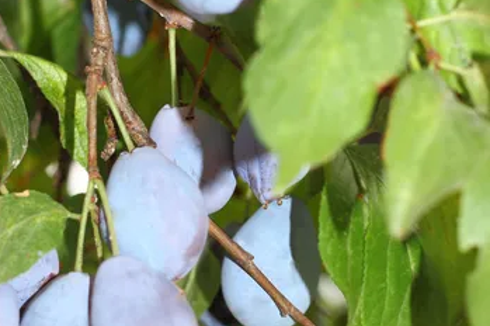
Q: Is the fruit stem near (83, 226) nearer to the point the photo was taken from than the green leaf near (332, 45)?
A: Nope
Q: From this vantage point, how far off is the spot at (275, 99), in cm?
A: Around 36.7 cm
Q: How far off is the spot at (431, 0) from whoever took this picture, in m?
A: Around 0.422 m
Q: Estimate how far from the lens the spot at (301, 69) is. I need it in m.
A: Around 0.367 m
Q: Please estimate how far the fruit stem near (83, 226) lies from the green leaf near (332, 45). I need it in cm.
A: Around 11.9 cm
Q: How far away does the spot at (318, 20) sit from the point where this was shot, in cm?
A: Around 37.0 cm
